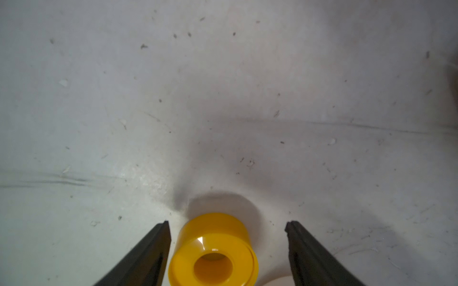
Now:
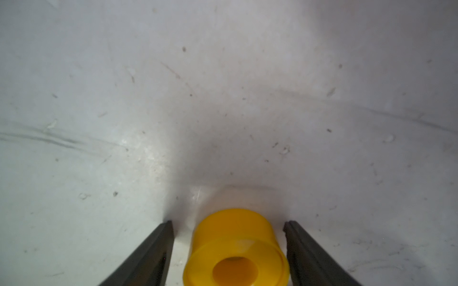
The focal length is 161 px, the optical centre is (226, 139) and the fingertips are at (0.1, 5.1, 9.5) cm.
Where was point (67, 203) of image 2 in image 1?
[81, 232]
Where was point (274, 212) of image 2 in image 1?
[252, 214]
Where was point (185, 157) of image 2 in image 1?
[172, 179]
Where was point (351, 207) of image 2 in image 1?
[316, 201]
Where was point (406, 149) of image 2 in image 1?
[348, 148]
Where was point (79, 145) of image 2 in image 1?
[88, 183]
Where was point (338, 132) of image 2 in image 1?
[290, 143]
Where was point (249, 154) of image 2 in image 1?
[222, 170]
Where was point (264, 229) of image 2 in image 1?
[238, 228]
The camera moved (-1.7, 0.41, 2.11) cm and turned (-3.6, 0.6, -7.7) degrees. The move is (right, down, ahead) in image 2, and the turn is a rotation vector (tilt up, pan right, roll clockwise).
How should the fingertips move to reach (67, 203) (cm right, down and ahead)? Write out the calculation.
In image 1: (81, 232)
Lens distortion: small
With the camera's turn undone = (81, 232) rotated by (3.6, -0.6, 7.7) degrees = (72, 200)
Parallax in x = 72 − 67 = 5 px, too small to triangulate
Estimated depth ≈ 8.9 cm
Right of the camera ≈ -8.8 cm
Down from the camera ≈ 3.3 cm
From the fingertips = (right, down, depth) − fingertips = (-8.8, 3.3, 8.9) − (0.1, 5.1, 9.5) = (-8.9, -1.8, -0.6) cm
Between the fingers? no
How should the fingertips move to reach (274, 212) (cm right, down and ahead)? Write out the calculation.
In image 1: (252, 214)
Lens distortion: small
With the camera's turn undone = (252, 214) rotated by (3.6, -0.6, 7.7) degrees = (240, 205)
Parallax in x = 240 − 274 = -34 px
Pixels from centre = 240 − 226 = 14 px
Depth = (focal length × move right − pixels from centre × move ahead) / parallax = (161 × (-1.7) − 14 × 2.11) / (-34) = (-273.7 − 29.54) / (-34) = -303.24 / (-34) = 8.9 cm
Right of the camera ≈ 2.7 cm
Down from the camera ≈ 3.8 cm
From the fingertips = (right, down, depth) − fingertips = (2.7, 3.8, 8.9) − (0.1, 5.1, 9.5) = (2.6, -1.3, -0.6) cm
Between the fingers? maybe
